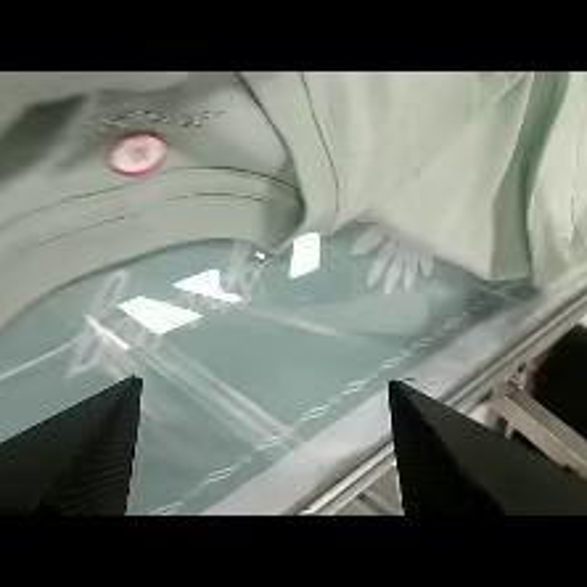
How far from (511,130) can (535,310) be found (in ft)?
0.654

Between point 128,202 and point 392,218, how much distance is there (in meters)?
0.166

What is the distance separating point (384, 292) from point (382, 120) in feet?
0.338

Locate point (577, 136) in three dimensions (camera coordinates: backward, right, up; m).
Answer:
(-0.439, 0.192, 0.107)

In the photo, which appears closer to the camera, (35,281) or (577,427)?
(35,281)

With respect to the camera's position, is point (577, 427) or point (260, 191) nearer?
point (260, 191)

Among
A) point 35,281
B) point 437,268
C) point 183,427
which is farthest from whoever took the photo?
point 437,268

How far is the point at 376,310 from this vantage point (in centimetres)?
37.5

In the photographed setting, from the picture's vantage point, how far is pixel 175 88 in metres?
0.230

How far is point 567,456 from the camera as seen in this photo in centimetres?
48.4

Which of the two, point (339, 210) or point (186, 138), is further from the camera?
point (339, 210)

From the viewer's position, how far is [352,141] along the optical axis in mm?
306

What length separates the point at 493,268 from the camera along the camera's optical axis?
44.8cm

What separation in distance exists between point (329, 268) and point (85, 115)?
6.10 inches

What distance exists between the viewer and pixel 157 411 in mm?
278

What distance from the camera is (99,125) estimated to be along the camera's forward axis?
214 millimetres

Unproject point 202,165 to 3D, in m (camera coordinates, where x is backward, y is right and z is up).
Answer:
(-0.249, -0.036, 0.050)

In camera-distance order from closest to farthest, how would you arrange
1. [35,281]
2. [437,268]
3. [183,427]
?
[35,281] < [183,427] < [437,268]

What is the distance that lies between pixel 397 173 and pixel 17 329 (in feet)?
0.685

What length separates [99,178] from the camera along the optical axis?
0.220 m

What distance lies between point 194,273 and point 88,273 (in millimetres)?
49

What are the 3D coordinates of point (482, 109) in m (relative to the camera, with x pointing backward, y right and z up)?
(-0.374, 0.110, 0.107)

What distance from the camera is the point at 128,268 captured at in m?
0.241
